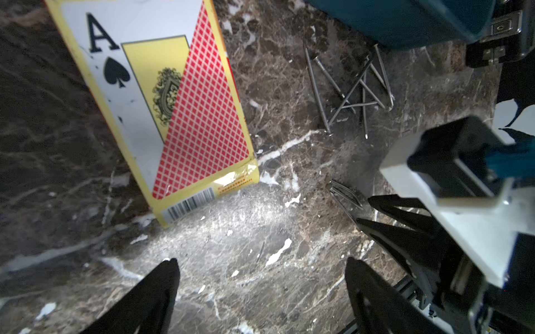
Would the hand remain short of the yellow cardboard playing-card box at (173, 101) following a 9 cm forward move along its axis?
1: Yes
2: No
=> 2: No
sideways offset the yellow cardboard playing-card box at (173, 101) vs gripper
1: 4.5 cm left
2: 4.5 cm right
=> 1: 4.5 cm left
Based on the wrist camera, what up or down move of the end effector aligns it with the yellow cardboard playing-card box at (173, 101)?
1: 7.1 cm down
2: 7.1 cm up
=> 2: 7.1 cm up
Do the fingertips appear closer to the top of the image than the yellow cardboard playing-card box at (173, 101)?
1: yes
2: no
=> 2: no
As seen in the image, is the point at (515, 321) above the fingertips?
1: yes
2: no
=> 2: no
